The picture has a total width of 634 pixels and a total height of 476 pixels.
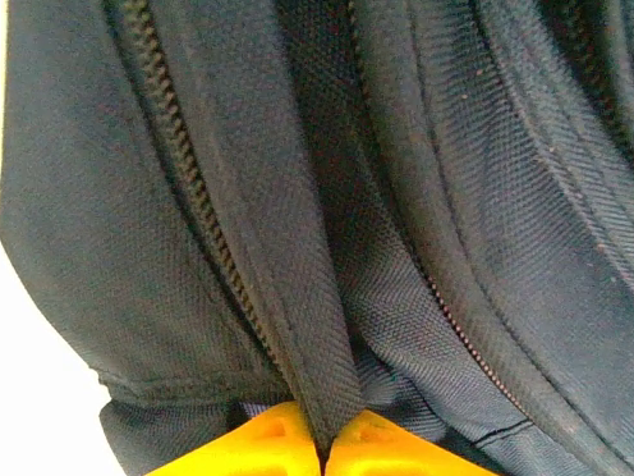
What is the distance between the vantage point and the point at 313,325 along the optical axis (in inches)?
2.90

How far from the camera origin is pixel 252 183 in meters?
0.067

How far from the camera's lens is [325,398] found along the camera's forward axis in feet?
0.254

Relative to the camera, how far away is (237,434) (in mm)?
78

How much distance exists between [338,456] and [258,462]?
11 millimetres

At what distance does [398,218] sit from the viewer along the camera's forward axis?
0.258 feet

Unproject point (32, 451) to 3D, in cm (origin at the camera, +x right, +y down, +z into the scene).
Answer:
(-7.3, 5.4, 12.6)

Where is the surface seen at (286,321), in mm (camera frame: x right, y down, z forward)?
(-4, 12, 72)

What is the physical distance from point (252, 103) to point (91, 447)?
0.115 m

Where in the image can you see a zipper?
[175, 158]

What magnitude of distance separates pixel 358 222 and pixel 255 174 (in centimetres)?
2.1

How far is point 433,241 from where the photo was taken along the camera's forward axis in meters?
0.079

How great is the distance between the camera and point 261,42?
0.206 ft

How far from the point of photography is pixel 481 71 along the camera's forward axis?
0.072 meters

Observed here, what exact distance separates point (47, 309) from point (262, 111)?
2.42 inches
